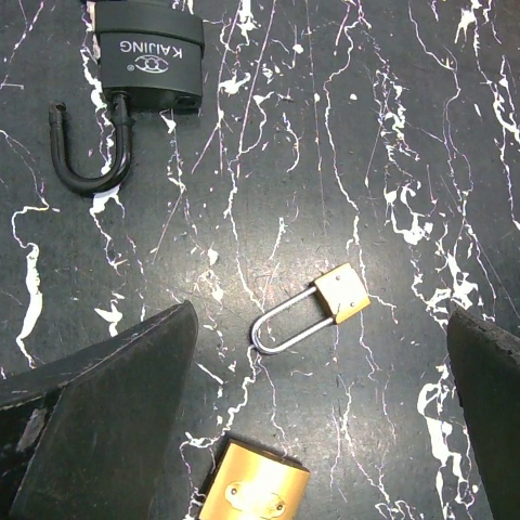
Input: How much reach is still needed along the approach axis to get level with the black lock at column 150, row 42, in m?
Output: Approximately 0.155 m
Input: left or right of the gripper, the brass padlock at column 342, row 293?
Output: Right
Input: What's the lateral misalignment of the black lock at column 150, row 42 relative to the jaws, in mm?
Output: Left 93 mm
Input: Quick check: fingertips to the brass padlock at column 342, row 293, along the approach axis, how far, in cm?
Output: Approximately 6.8 cm
